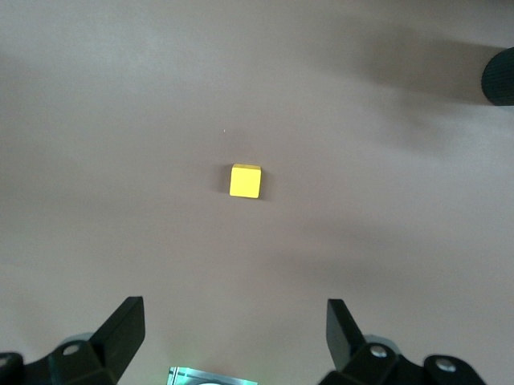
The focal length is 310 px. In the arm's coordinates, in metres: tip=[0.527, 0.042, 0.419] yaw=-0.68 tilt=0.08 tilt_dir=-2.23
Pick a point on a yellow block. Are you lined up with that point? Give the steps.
Yellow block: at (245, 180)
Going straight down, the gripper lands at: (250, 186)
Offset right in the picture ≈ -0.008 m
Offset up in the picture ≈ 0.012 m
Picture right, in the arm's axes = (cos(yaw), sin(yaw)) = (cos(-0.68), sin(-0.68)) = (0.778, -0.629)
Picture up, in the arm's axes = (-sin(yaw), cos(yaw)) = (0.629, 0.778)
Move = offset right × picture right + offset up × picture up = -0.008 × (0.778, -0.629) + 0.012 × (0.629, 0.778) = (0.001, 0.014) m
Goal = tip + move = (0.527, 0.042) + (0.001, 0.014) = (0.528, 0.056) m
Length of the move = √(0.001² + 0.014²) = 0.014 m
Lined up (within 0.02 m)? 0.014 < 0.02, so yes
